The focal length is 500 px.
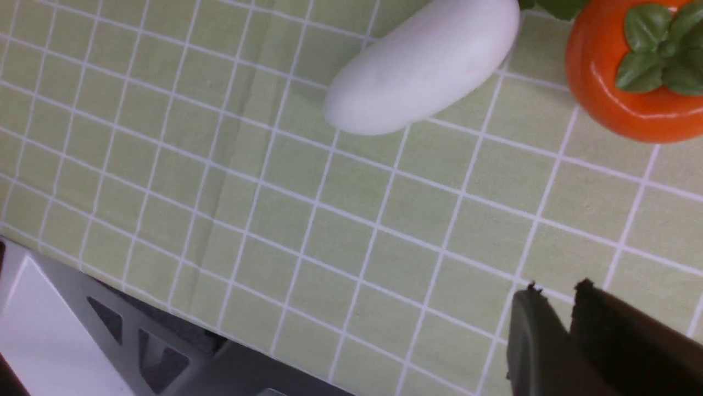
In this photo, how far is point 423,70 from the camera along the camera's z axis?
0.891ft

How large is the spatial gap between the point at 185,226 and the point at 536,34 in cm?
29.0

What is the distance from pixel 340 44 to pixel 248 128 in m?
0.093

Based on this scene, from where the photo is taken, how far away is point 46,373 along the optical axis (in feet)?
1.605

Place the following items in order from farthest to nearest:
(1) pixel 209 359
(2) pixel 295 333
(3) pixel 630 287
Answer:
(1) pixel 209 359, (2) pixel 295 333, (3) pixel 630 287

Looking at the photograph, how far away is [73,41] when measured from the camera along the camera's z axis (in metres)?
0.436

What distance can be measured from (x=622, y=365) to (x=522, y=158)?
0.242m

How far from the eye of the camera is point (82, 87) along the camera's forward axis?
43.2 cm

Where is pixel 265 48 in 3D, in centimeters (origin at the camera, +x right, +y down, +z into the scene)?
(-7.2, -11.8, 37.4)

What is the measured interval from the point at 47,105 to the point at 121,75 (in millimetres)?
86

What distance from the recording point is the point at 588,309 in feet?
0.324

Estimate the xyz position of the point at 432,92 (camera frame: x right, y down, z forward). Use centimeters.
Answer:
(3.9, -6.3, 27.5)

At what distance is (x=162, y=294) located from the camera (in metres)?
0.403

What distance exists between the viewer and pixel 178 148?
1.305ft

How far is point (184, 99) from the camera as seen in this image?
15.62 inches

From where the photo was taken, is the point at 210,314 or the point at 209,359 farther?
the point at 209,359

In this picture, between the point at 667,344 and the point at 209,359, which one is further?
the point at 209,359

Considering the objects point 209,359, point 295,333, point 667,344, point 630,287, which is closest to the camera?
point 667,344

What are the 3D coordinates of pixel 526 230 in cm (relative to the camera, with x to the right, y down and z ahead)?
(10.2, 1.4, 31.1)

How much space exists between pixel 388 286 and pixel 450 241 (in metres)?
0.053

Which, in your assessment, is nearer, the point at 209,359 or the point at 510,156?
the point at 510,156

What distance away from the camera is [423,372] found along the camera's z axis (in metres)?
0.332

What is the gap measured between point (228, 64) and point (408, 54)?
16.9cm
